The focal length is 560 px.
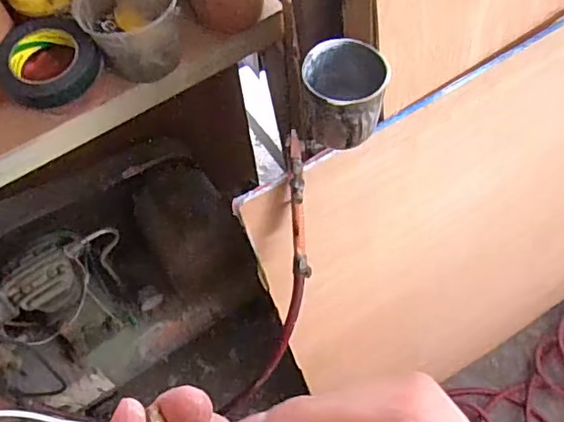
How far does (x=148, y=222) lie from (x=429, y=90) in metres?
0.626

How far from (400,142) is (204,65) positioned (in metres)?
0.301

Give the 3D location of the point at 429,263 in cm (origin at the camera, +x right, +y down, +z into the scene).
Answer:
(24.1, 8.5, 91.5)

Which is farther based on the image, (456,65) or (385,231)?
(385,231)

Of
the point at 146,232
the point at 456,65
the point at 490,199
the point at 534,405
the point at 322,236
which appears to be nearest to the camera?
the point at 456,65

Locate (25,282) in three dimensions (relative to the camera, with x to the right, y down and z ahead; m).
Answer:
(-0.410, 0.114, 0.894)

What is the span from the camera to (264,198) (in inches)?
23.87

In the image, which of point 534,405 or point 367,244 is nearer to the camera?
point 367,244

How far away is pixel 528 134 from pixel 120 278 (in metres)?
0.751

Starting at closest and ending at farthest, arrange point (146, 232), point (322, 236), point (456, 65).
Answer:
point (456, 65)
point (322, 236)
point (146, 232)

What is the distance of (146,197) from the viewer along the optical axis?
3.505 feet

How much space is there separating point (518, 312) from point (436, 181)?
0.697 meters

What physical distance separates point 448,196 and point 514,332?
69.2 cm

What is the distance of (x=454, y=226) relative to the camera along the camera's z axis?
0.891 m

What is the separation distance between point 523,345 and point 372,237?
0.788 metres

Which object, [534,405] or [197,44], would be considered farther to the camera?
[534,405]

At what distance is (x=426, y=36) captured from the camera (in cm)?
58.5

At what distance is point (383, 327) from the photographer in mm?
961

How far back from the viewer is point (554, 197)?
1015 mm

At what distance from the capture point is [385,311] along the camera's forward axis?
930mm

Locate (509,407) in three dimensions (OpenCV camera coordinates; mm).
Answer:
(526, 455, 1294)

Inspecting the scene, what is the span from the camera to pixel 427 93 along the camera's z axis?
636 mm

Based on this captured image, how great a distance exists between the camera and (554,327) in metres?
1.353
